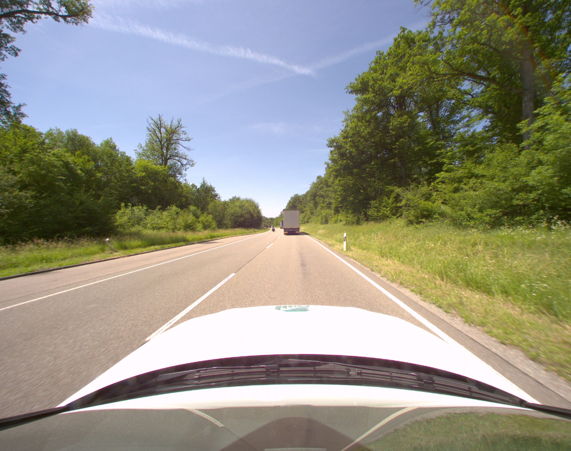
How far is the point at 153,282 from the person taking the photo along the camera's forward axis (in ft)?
19.8

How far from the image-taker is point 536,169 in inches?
293

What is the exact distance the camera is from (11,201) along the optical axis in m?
11.8

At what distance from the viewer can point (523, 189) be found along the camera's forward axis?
985 centimetres

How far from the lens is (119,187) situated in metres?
34.7

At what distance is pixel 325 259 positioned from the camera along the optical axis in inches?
377

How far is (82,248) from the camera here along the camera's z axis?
509 inches

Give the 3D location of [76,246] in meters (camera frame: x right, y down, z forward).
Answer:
(-12.79, 1.35, 12.85)

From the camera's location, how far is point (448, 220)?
13.5 m

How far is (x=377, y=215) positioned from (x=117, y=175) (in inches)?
1669

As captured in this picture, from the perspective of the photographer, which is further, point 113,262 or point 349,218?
point 349,218

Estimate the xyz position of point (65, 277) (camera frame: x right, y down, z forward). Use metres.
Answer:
(-7.17, 1.69, 6.83)

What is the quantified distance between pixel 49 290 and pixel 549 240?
14.2 meters

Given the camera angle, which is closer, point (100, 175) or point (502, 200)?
point (502, 200)

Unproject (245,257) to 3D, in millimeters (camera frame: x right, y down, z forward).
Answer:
(-2130, 1628, 10439)

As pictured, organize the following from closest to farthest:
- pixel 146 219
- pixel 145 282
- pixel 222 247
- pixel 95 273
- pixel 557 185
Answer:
pixel 145 282
pixel 95 273
pixel 557 185
pixel 222 247
pixel 146 219

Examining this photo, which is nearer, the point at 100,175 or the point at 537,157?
the point at 537,157

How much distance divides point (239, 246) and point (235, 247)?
2.50 feet

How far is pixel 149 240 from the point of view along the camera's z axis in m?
18.7

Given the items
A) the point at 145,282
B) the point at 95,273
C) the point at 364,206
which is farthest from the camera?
the point at 364,206

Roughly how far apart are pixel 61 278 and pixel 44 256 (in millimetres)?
5548

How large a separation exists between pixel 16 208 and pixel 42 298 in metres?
12.7

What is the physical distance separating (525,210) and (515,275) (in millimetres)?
6779
